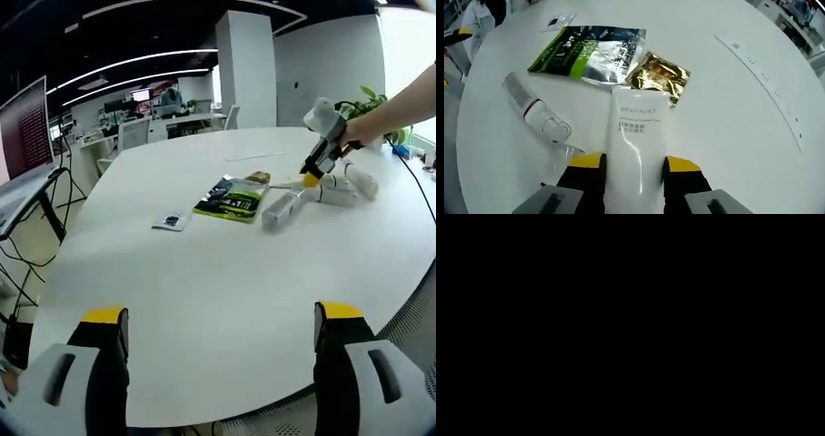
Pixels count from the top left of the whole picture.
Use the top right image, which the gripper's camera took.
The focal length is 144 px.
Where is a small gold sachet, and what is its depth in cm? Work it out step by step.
Location: (658, 76)
Endpoints: (636, 67), (682, 90)
Size in pixels = sqrt((682 - 636)^2 + (90 - 67)^2) = 51 px
Actual size: about 6.3 cm
Depth = focal length * actual size / size in pixels = 144 * 6.3 / 51 = 17.8 cm
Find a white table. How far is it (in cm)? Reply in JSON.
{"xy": [734, 145], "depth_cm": 12.7}
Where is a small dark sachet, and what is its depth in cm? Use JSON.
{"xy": [558, 22], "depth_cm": 25.3}
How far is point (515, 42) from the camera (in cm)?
23.1
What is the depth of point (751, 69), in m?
0.195
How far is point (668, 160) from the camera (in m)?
0.101
